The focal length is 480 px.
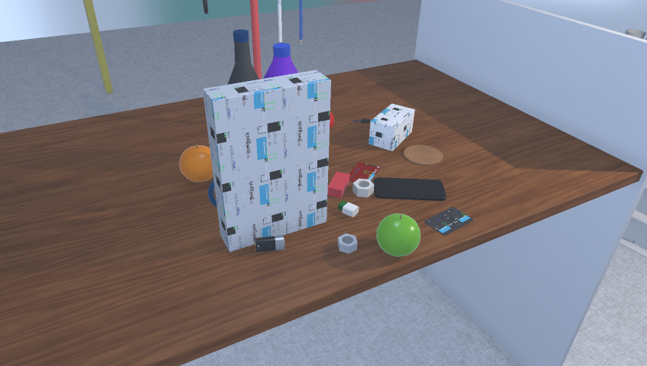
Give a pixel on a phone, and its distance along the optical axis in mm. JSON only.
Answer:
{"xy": [409, 189], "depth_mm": 1020}

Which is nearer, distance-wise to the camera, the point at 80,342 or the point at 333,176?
the point at 80,342

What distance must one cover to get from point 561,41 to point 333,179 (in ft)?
2.320

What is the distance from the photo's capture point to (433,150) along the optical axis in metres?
1.173

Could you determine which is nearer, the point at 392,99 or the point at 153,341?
the point at 153,341

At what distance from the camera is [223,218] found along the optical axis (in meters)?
0.829

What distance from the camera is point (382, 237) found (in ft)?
2.714

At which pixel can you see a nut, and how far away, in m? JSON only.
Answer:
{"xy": [349, 244], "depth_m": 0.852}

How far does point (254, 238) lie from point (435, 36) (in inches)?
42.62

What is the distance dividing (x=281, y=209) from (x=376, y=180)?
0.270 m

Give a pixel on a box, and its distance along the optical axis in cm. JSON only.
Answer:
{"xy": [338, 184], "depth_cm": 100.5}

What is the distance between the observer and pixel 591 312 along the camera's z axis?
1864mm

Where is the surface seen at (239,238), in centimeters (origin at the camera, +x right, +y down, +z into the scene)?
(-14.7, 9.7, 84.8)

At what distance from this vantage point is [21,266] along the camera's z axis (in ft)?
2.669

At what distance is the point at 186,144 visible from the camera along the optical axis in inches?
46.32

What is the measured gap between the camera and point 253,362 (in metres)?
1.642

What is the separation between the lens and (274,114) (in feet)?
2.483

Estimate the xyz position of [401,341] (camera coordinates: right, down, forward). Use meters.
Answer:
(0.278, 0.566, 1.730)

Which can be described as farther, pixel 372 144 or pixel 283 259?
pixel 372 144

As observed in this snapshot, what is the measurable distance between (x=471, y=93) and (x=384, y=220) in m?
0.807
